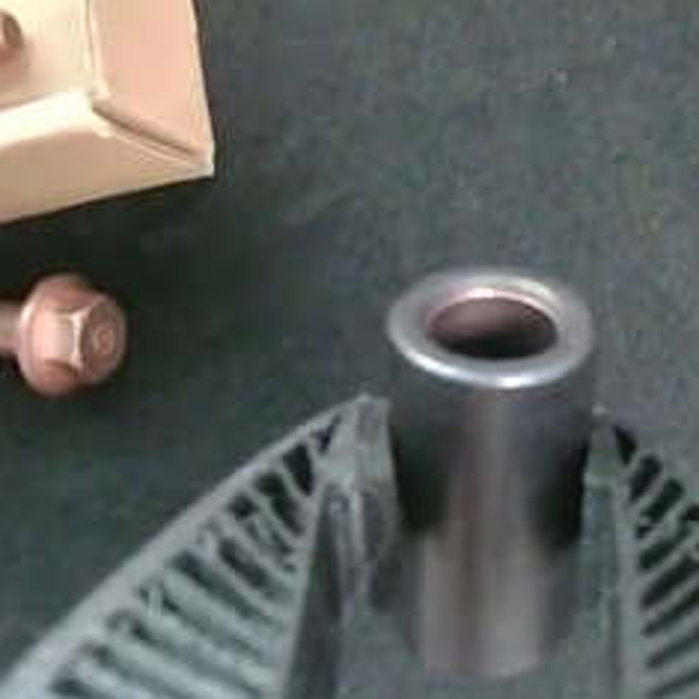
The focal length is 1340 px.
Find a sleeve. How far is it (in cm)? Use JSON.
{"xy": [492, 516], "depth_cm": 12.6}
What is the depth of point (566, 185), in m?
0.229
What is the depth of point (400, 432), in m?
0.126
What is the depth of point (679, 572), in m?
0.108
